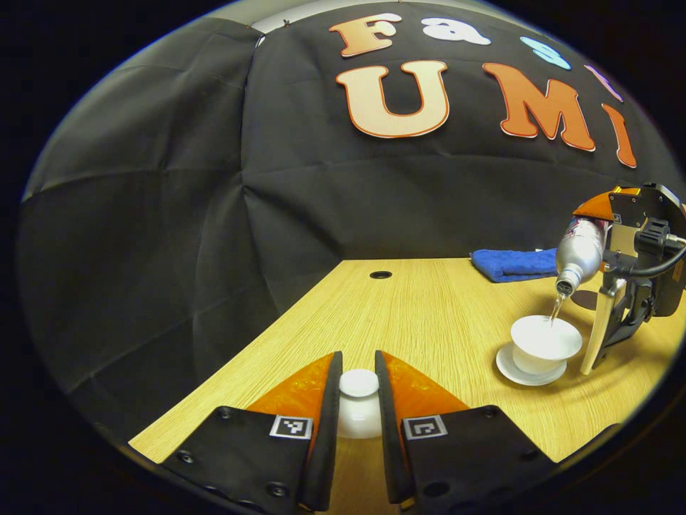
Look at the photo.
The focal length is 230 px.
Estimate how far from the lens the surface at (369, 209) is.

about 610 millimetres

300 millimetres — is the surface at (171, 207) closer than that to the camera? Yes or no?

no

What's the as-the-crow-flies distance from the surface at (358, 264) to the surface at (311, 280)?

about 158 millimetres

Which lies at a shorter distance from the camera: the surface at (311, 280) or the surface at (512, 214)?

the surface at (512, 214)

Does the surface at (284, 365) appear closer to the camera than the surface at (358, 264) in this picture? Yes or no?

yes

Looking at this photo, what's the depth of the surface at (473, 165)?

about 482 millimetres

